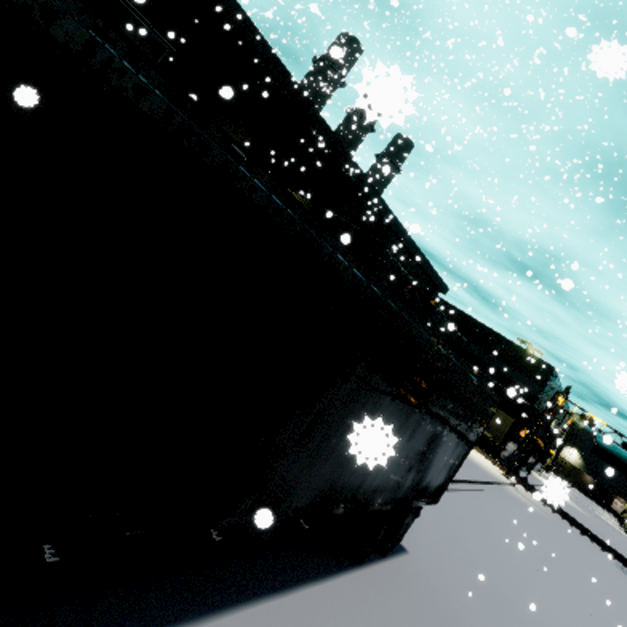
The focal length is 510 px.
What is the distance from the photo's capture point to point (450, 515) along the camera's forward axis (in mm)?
17782

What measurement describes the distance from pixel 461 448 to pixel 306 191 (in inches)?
795

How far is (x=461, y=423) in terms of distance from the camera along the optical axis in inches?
401

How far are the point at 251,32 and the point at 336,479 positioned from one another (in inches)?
761

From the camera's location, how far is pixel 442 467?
35.5ft

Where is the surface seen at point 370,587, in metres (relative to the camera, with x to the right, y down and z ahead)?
(1.09, 4.63, 9.33)

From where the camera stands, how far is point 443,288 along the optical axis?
152 ft

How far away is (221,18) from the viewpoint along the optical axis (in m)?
19.9

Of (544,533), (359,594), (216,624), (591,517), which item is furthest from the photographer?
(591,517)

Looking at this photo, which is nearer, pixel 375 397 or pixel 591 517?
pixel 375 397

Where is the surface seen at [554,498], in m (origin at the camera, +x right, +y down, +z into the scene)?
(0.98, 0.73, 2.02)

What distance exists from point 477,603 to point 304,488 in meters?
7.91

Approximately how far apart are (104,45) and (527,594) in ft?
56.5

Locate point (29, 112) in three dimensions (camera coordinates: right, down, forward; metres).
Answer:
(-1.22, -0.90, 2.37)

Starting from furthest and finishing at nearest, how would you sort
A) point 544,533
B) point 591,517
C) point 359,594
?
point 591,517, point 544,533, point 359,594

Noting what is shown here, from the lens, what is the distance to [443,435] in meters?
9.71

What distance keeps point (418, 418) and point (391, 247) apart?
1203 inches

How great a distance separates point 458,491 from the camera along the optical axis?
22816mm

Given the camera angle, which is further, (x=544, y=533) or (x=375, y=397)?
(x=544, y=533)

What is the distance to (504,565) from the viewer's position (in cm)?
1635

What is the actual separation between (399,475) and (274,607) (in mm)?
2784

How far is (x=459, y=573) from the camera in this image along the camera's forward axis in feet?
42.5
